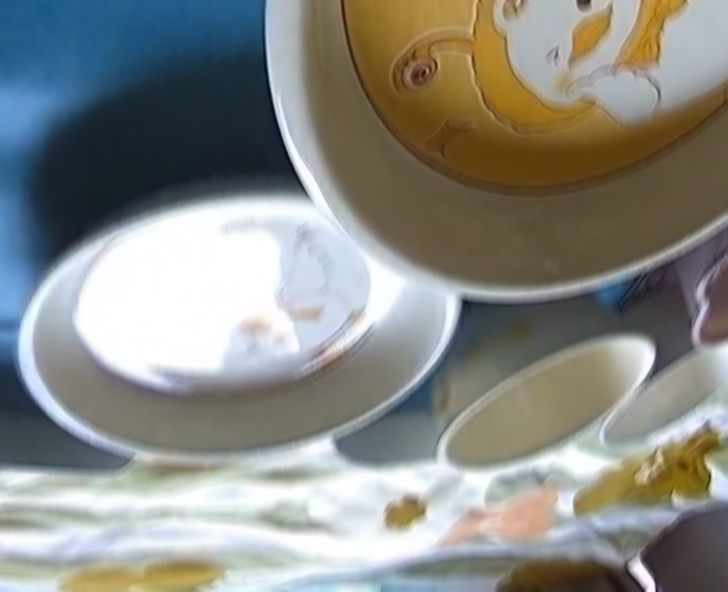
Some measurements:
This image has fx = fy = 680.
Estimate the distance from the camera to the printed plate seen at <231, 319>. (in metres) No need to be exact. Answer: Looks like 0.28 m.
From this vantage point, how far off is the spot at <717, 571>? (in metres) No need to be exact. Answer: Somewhere near 1.28 m.
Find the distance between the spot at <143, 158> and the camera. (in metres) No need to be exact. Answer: It's 0.21 m away.
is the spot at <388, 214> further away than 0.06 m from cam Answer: Yep
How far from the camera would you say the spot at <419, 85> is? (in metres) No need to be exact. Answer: I'd say 0.15 m.
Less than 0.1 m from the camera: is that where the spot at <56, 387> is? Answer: Nope
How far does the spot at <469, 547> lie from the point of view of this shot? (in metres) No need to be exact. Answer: It's roughly 1.25 m from the lens.
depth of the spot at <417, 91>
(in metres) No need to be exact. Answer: Close to 0.15 m.
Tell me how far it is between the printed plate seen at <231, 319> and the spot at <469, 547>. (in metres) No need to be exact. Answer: Close to 1.12 m.
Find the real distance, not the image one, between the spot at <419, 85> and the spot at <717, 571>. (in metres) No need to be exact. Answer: Looks like 1.53 m.
